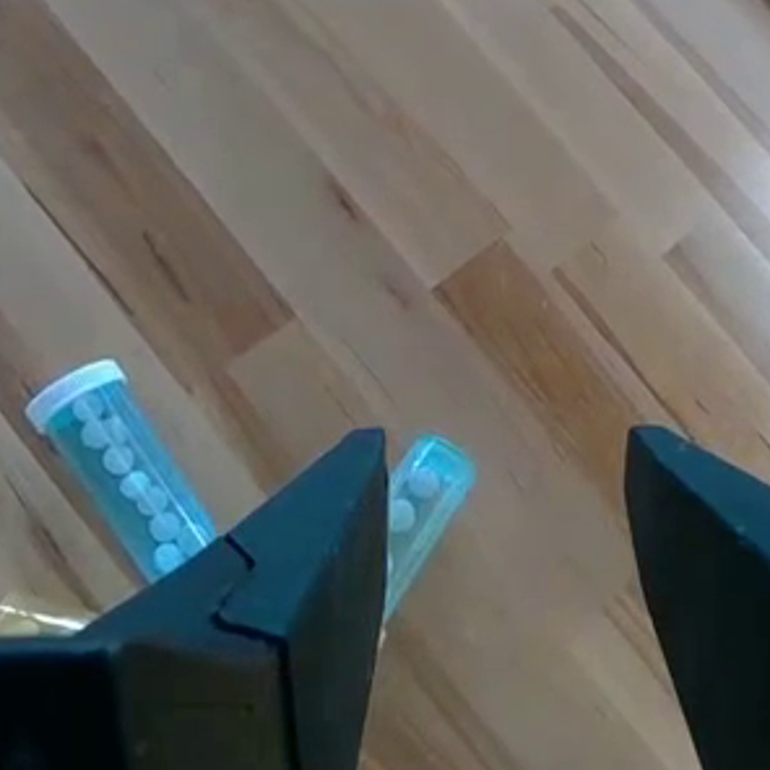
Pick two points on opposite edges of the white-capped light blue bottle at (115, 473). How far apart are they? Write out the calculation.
Physical size ≈ 2.3 cm
Opposite edges: (89, 493), (160, 441)
Apparent size = sqrt((160 - 89)^2 + (493 - 441)^2) = 88 px
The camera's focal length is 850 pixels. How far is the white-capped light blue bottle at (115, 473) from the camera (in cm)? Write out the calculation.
Depth = focal length * physical size / apparent size = 850 * 2.3 / 88 = 22.2 cm
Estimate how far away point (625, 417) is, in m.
0.304
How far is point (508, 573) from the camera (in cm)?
26.8
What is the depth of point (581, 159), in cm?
34.2
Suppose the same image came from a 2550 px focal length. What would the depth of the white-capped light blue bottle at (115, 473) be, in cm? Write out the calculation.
Depth = focal length * physical size / apparent size = 2550 * 2.3 / 88 = 66.6 cm
